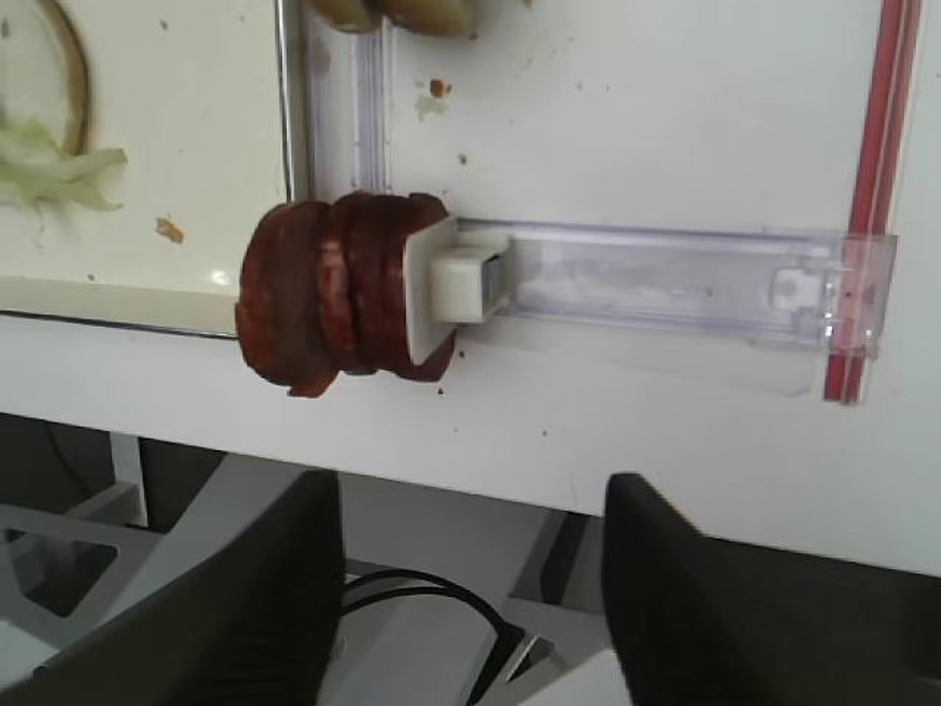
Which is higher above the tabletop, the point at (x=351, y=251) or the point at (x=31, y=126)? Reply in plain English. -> The one that's higher is the point at (x=351, y=251).
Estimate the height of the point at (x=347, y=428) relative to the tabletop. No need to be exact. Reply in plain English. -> Relative to the tabletop, the height of the point at (x=347, y=428) is 0 centimeters.
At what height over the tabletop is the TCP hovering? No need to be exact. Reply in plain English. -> To bring its tips level with the tabletop, the hand must descend 14 centimeters.
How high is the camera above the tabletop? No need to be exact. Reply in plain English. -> The lens's height over the tabletop is 25 centimeters.
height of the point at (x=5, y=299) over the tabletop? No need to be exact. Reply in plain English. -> The point at (x=5, y=299) is 2 centimeters above the tabletop.
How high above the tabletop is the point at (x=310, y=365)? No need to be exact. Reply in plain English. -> Relative to the tabletop, the height of the point at (x=310, y=365) is 6 centimeters.
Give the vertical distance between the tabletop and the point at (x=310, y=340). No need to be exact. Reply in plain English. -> Relative to the tabletop, the height of the point at (x=310, y=340) is 6 centimeters.
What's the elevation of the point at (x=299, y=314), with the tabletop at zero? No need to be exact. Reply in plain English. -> Relative to the tabletop, the height of the point at (x=299, y=314) is 7 centimeters.
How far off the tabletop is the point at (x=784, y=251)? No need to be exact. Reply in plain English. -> The point at (x=784, y=251) is 0 centimeters above the tabletop.
